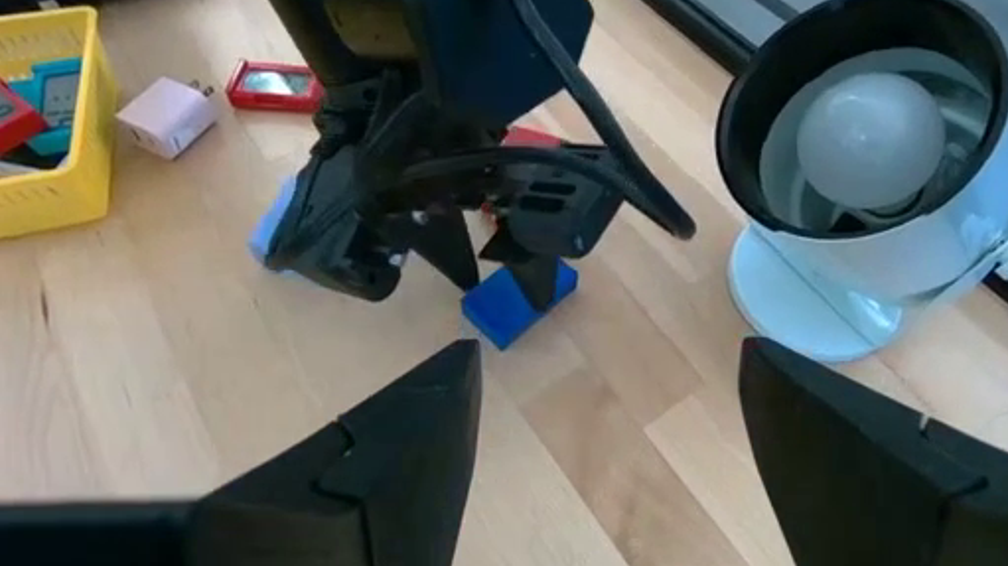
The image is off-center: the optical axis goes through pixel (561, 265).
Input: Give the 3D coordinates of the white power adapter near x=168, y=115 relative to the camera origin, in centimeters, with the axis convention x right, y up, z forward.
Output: (-25.3, 9.3, 41.3)
